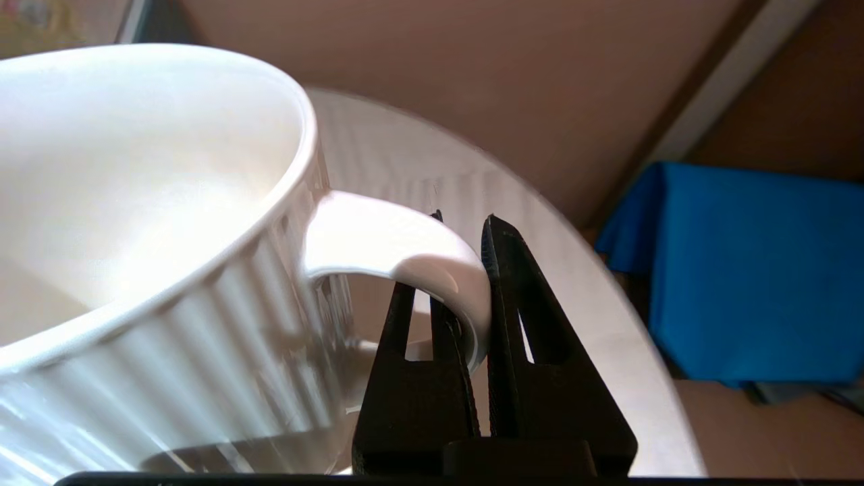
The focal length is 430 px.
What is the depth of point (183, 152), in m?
0.116
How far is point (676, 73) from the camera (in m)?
0.467
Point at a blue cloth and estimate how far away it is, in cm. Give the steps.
Location: (755, 269)
Edges: (727, 385), (734, 169)
Size in pixels = √((734 − 727)² + (385 − 169)²) = 216 px
Physical size ≈ 25.2 cm
Depth = focal length × physical size ÷ size in pixels = 430 × 25.2 ÷ 216 = 50.2 cm
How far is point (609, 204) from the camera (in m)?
0.637
